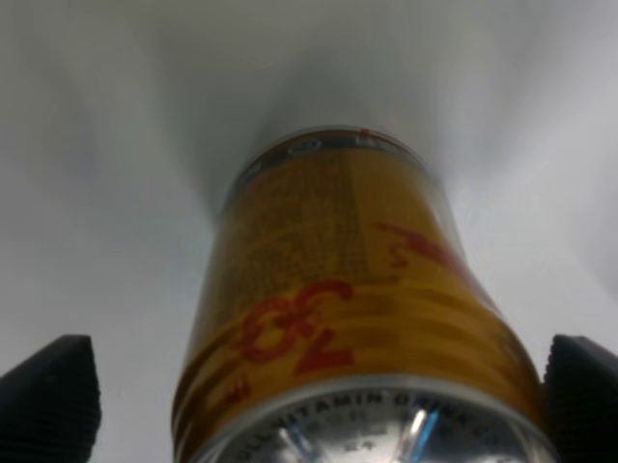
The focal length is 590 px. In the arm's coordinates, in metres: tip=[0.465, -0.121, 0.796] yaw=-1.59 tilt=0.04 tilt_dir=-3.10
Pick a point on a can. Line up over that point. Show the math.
Can: at (344, 301)
Where the gripper would land: (313, 254)
Error right in the picture ~ 0.001 m
Error up in the picture ~ 0.033 m (measured in the arm's xy plane; from this camera angle, the point appears below the landing spot)
Picture right, in the arm's axes = (cos(yaw), sin(yaw)) = (cos(-1.59), sin(-1.59)) = (-0.019, -1.000)
Picture up, in the arm's axes = (-sin(yaw), cos(yaw)) = (1.000, -0.019)
Move = error right * picture right + error up * picture up = 0.001 * (-0.019, -1.000) + 0.033 * (1.000, -0.019) = (0.033, -0.002) m
New position = tip + move = (0.465, -0.121) + (0.033, -0.002) = (0.498, -0.123) m
Distance to move = sqrt(0.033**2 + (-0.002)**2) = 0.033 m
Lined up before moving (within 0.02 m)? 0.033 >= 0.02, so no
